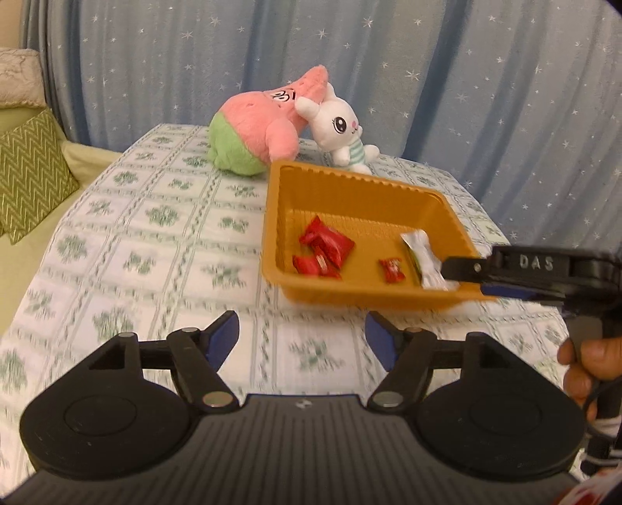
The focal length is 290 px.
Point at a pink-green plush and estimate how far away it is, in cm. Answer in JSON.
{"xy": [255, 130], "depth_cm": 41.1}
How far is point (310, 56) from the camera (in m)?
0.646
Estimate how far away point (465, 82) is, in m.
0.607
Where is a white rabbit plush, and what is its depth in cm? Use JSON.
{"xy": [335, 128], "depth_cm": 45.6}
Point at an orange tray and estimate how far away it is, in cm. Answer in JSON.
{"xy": [370, 209], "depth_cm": 42.6}
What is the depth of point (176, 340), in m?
0.089
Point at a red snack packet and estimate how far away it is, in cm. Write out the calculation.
Position in the image: (320, 235)
Edges: (306, 228), (347, 256)
Size in the image = sqrt((347 - 306)^2 + (256 - 228)^2) = 50 px
True size: about 6.0 cm
Distance from the camera = focal length * true size / size in the image = 290 * 6.0 / 50 = 34.8 cm
